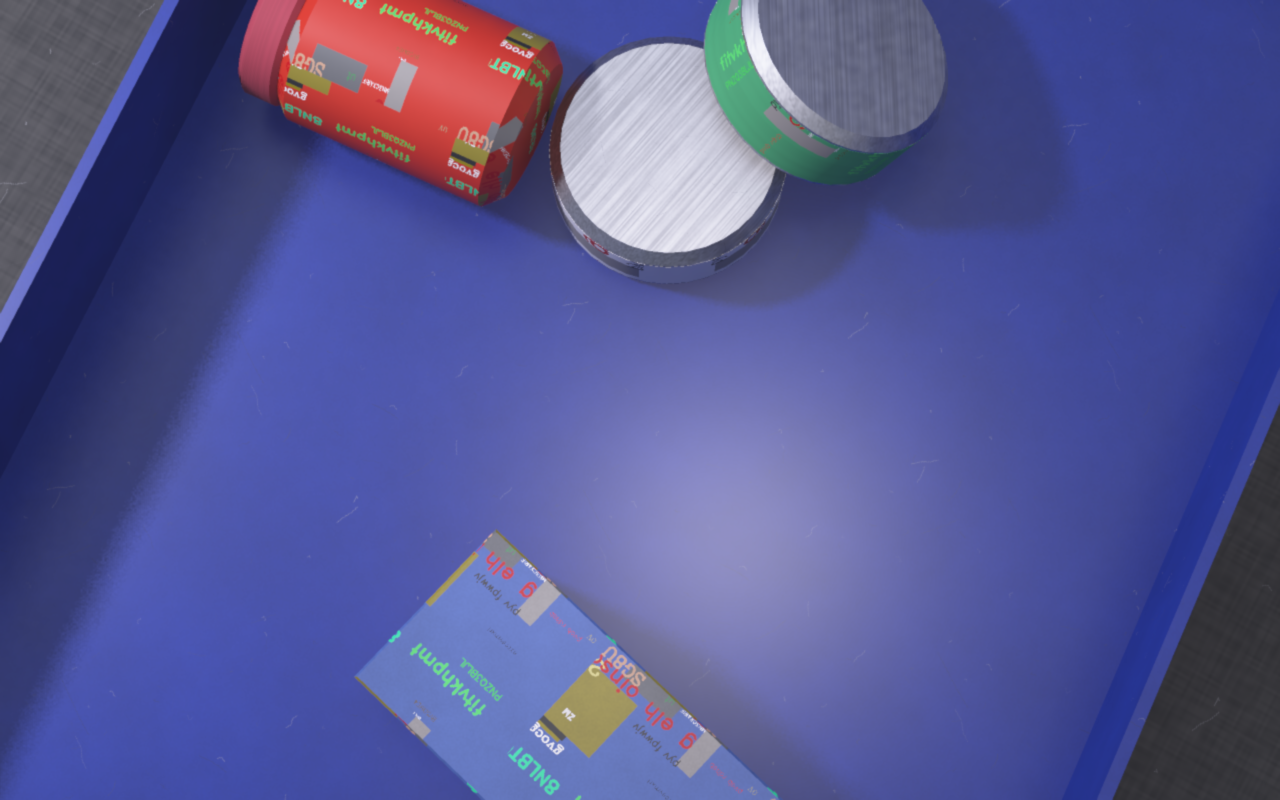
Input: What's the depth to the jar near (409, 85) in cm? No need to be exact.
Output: 86 centimetres
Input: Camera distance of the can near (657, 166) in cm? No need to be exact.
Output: 89 centimetres
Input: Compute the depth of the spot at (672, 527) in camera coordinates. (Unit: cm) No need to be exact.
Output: 90 centimetres
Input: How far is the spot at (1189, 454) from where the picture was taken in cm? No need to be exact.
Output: 91 centimetres
